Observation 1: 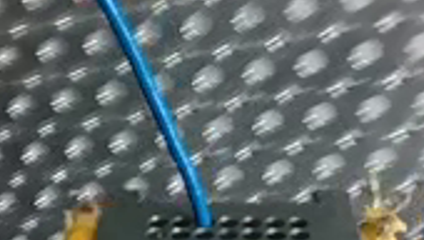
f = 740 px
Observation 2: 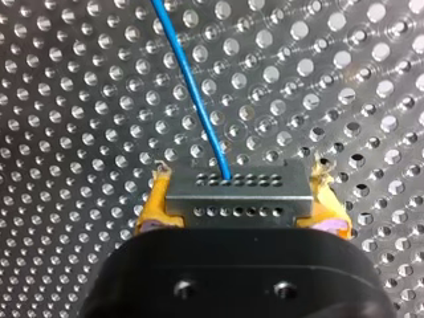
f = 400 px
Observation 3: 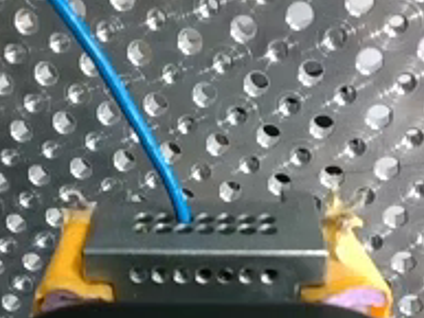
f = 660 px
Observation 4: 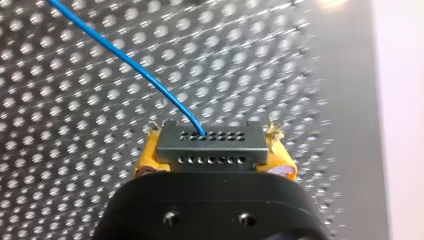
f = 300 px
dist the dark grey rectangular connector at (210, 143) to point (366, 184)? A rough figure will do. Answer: Approximately 10 inches.
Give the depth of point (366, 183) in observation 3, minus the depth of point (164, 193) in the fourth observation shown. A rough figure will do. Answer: 7 inches.
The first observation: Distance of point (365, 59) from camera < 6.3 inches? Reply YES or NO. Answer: NO.
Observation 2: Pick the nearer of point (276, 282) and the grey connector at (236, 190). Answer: Point (276, 282).
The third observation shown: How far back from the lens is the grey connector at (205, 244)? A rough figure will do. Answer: Approximately 5 inches.
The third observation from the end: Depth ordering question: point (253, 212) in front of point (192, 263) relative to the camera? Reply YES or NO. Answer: NO.
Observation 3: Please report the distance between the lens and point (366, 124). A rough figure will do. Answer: Approximately 10 inches.
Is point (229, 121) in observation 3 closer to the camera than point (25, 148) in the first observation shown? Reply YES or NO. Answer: YES.
